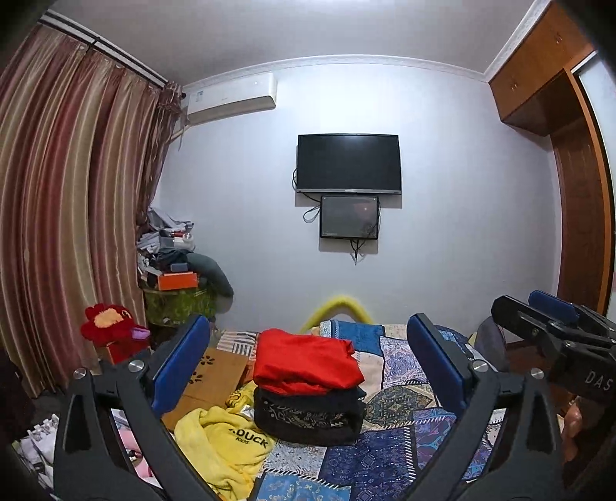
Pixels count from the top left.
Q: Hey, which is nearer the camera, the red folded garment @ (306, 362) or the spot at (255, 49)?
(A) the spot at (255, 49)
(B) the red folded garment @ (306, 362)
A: (B) the red folded garment @ (306, 362)
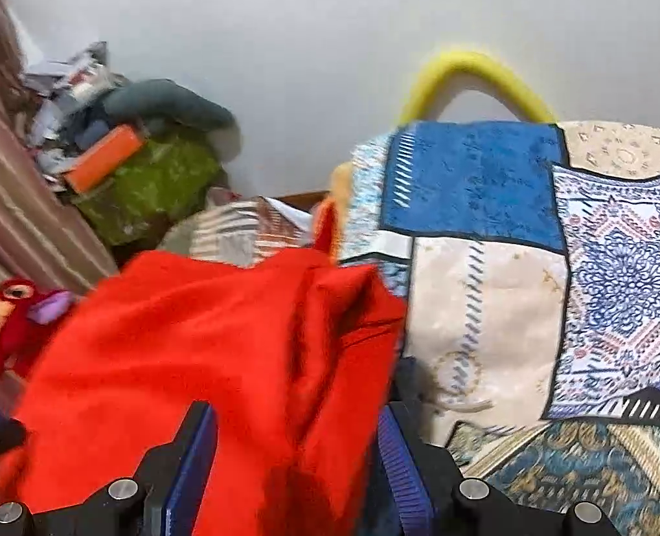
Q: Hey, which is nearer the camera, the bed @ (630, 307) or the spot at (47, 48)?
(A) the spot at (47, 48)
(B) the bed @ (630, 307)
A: (B) the bed @ (630, 307)
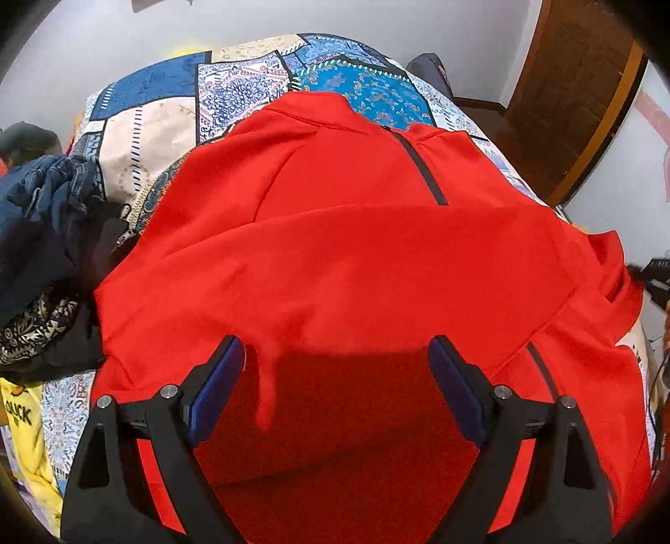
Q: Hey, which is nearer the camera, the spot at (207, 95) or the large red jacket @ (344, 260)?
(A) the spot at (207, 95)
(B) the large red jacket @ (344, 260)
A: (B) the large red jacket @ (344, 260)
